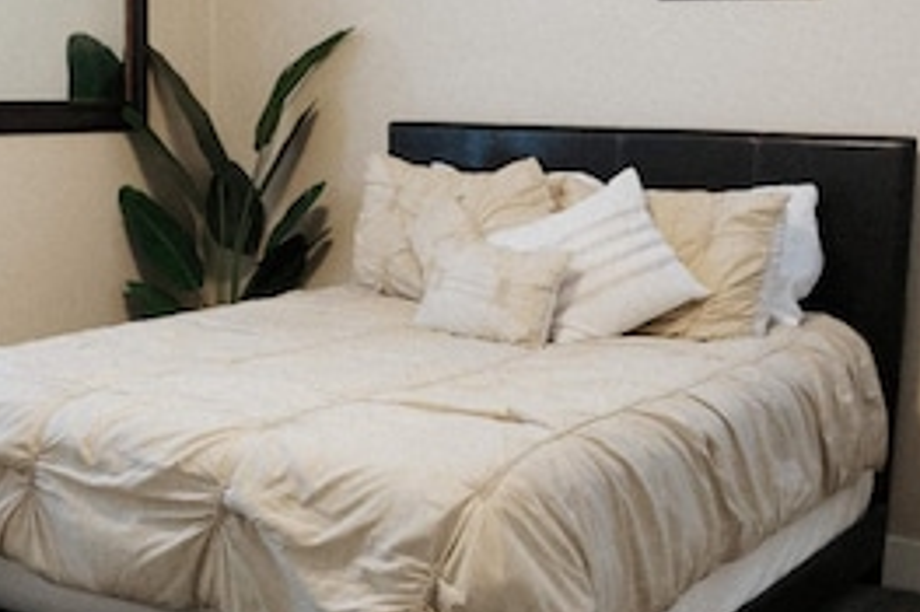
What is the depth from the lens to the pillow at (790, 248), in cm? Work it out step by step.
Opposite edges: (784, 184), (796, 325)
True span across the line of sight ≈ 35.8 cm
Apparent span = √((796 - 784)² + (325 - 184)²) = 142 px
Focal length ≈ 1480 px
Depth = focal length × true span / apparent span = 1480 × 35.8 / 142 = 373.1 cm
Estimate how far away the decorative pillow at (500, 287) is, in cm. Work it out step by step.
Opposite edges: (426, 281), (558, 302)
True span across the line of sight ≈ 32.6 cm
Apparent span = √((558 - 426)² + (302 - 281)²) = 134 px
Depth = focal length × true span / apparent span = 1480 × 32.6 / 134 = 360.1 cm
